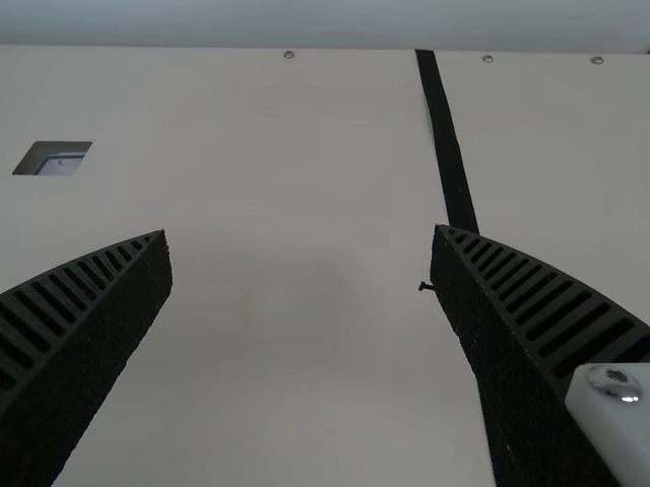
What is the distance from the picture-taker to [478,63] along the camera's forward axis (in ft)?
1.644

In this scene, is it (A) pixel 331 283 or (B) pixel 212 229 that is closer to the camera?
(A) pixel 331 283

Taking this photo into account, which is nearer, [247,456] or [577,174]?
[247,456]

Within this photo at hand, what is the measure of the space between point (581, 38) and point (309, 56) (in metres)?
0.375

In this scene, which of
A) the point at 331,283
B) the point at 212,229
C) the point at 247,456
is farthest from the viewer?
the point at 212,229

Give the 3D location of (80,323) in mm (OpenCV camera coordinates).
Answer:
(-49, 16, 79)

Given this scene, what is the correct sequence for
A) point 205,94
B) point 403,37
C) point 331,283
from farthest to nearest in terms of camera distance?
point 403,37 → point 205,94 → point 331,283

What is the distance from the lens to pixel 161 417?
252 mm

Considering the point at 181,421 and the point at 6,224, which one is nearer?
the point at 181,421

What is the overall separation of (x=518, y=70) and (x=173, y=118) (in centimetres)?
41.8

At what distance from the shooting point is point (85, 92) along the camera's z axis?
0.473 m

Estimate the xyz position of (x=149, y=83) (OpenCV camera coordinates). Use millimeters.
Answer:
(-215, -194, 482)

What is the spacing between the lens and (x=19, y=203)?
366 millimetres

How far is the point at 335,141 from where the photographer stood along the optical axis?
16.25 inches

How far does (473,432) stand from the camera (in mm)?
245

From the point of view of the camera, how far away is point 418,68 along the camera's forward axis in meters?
0.495

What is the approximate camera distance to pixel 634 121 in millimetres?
429

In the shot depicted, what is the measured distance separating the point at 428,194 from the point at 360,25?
1.029 feet

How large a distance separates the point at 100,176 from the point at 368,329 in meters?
0.298

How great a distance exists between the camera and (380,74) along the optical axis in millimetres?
487

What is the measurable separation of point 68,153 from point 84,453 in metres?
0.301

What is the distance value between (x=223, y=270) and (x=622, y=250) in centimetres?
32.7

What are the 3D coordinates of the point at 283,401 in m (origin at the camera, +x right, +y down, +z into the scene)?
(-0.027, 0.102, 0.257)
